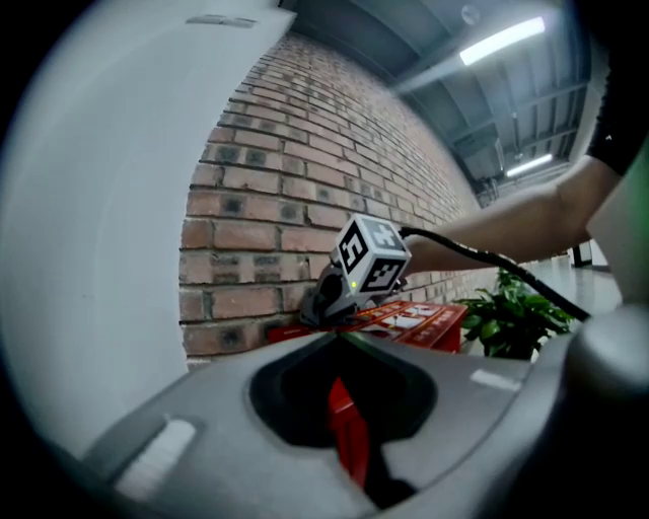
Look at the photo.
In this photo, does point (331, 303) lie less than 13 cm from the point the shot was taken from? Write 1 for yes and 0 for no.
0
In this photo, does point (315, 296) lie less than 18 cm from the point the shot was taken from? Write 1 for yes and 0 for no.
0
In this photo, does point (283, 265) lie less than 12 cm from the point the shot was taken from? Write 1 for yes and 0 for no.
0
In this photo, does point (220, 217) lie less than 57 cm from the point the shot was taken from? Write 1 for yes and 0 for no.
1
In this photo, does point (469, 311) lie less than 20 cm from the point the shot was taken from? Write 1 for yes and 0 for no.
0
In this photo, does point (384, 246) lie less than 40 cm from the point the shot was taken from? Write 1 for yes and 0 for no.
1
